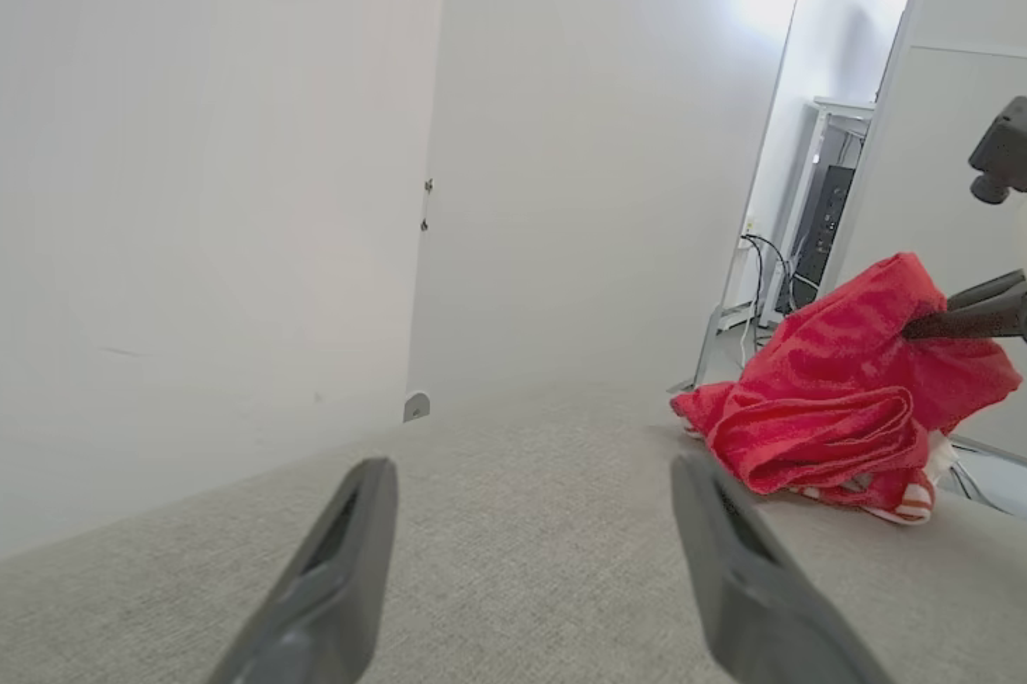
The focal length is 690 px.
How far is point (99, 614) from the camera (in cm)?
22.4
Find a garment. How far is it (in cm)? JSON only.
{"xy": [845, 403], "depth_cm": 38.0}
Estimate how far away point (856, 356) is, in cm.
38.3
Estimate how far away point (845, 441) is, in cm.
37.6
